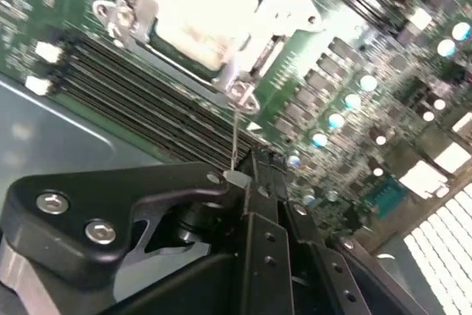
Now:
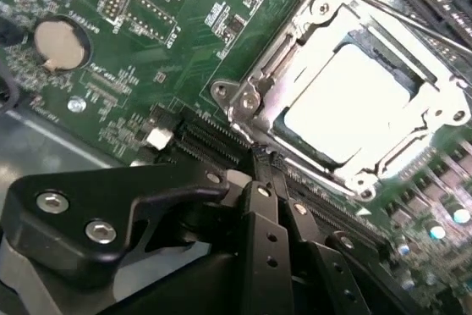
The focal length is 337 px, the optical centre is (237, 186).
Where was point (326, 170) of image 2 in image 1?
[205, 81]
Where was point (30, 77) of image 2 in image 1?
out of view
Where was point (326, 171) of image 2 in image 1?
[206, 82]
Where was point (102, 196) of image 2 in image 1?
on the gripper
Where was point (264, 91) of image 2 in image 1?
[134, 4]
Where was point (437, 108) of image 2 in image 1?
[287, 12]
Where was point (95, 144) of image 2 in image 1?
[7, 72]
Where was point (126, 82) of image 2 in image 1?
[21, 8]
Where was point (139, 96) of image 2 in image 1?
[35, 21]
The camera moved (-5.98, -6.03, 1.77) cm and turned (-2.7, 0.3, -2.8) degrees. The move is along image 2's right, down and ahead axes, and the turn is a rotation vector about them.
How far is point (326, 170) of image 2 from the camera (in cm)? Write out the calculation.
Match in image 1: (205, 81)
Lens distortion: small
Corrected for the turn = (205, 81) rotated by (2.7, -0.3, 2.8) degrees = (208, 62)
Shift in x = 208 − 326 = -118 px
Pixels from centre = 208 − 237 = -29 px
Depth = (focal length × move right − pixels from centre × move ahead) ÷ shift = (337 × (-5.98) − (-29) × 1.77) ÷ (-118) = (-2015.26 − (-51.33)) ÷ (-118) = -1963.93 ÷ (-118) = 16.6 cm
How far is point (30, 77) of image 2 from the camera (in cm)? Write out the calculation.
Match in image 1: out of view, so can't triangulate
Estimated depth ≈ 15.3 cm
